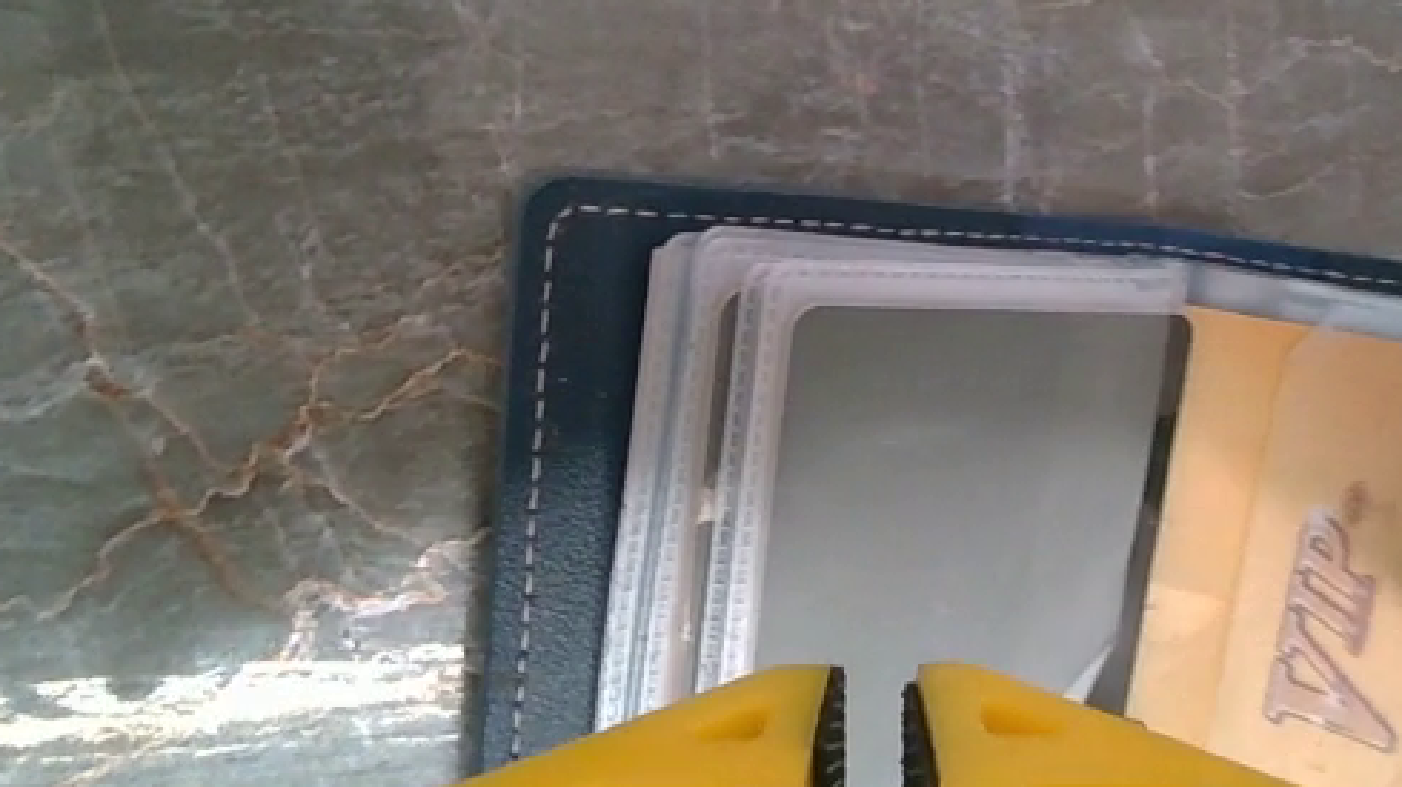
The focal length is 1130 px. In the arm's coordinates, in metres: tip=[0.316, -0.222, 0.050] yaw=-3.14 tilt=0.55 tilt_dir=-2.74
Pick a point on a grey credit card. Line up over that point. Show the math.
Grey credit card: pixel (962, 470)
Going straight down, the gripper lands at: (742, 578)
Gap right in the image: about 0.028 m
Gap up in the image: about 0.006 m
Image right, in the arm's axes = (cos(yaw), sin(yaw)) = (cos(-3.14), sin(-3.14)) = (-1.000, -0.002)
Image up, in the arm's axes = (-sin(yaw), cos(yaw)) = (0.002, -1.000)
Move = gap right * image right + gap up * image up = 0.028 * (-1.000, -0.002) + 0.006 * (0.002, -1.000) = (-0.028, -0.006) m
Goal = tip + move = (0.316, -0.222) + (-0.028, -0.006) = (0.288, -0.228) m
Length of the move = sqrt((-0.028)^2 + (-0.006)^2) = 0.029 m
Lined up to begin with (within 0.02 m)? 0.029 >= 0.02, so no
